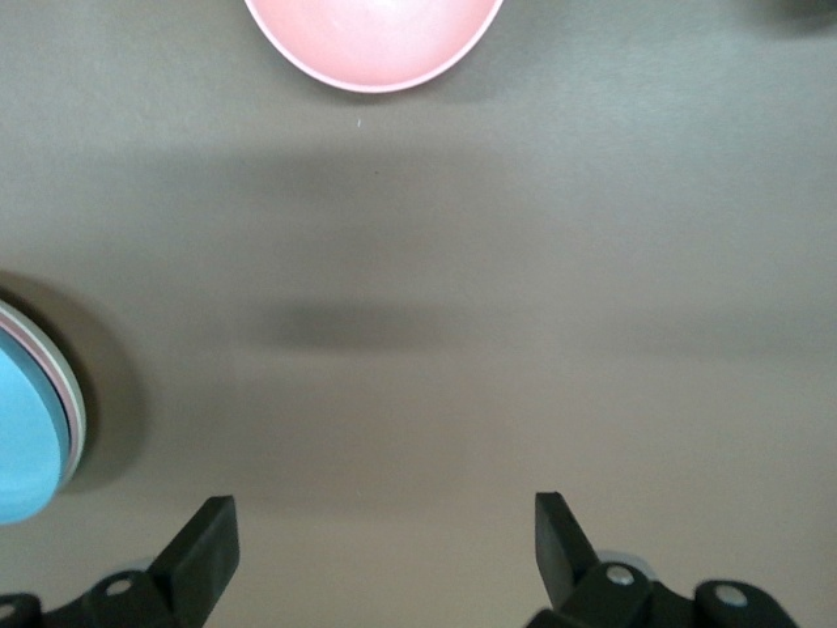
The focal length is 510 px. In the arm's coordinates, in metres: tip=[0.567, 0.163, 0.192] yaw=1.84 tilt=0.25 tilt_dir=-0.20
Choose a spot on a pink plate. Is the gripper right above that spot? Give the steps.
Pink plate: pixel (379, 46)
Going straight down, the gripper lands at: (435, 309)
Gap right in the image ≈ -0.029 m
Gap up in the image ≈ 0.158 m
Image right, in the arm's axes = (cos(yaw), sin(yaw)) = (cos(1.84), sin(1.84)) = (-0.266, 0.964)
Image up, in the arm's axes = (-sin(yaw), cos(yaw)) = (-0.964, -0.266)
Move = gap right · image right + gap up · image up = -0.029 · (-0.266, 0.964) + 0.158 · (-0.964, -0.266) = (-0.145, -0.070) m
New position = tip + move = (0.567, 0.163) + (-0.145, -0.070) = (0.422, 0.093) m
Distance to move = √((-0.145)² + (-0.070)²) = 0.161 m
Lined up (within 0.02 m)? 0.161 ≥ 0.02, so no
